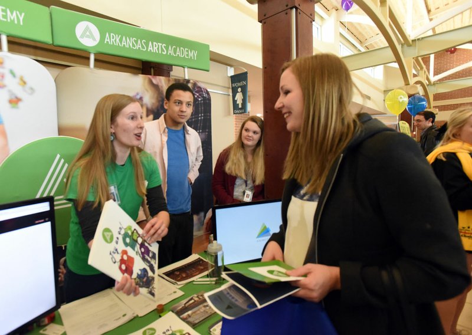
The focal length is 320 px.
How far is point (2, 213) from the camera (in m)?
0.765
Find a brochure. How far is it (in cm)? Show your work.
Position in the image: (124, 249)
Opposite edges: (101, 212), (154, 299)
Span in the image = sqrt((154 - 101)^2 + (299 - 212)^2) = 102 px
True span: about 29.2 cm
Depth = focal length * true span / span in the image = 320 * 29.2 / 102 = 91.6 cm
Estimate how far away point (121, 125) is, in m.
1.278
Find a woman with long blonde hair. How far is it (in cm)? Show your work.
Position in the image: (107, 183)
Opposite edges: (89, 294), (128, 96)
Span in the image = sqrt((128 - 89)^2 + (294 - 96)^2) = 202 px
True span: about 76.8 cm
Depth = focal length * true span / span in the image = 320 * 76.8 / 202 = 121.7 cm
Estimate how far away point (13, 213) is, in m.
0.786
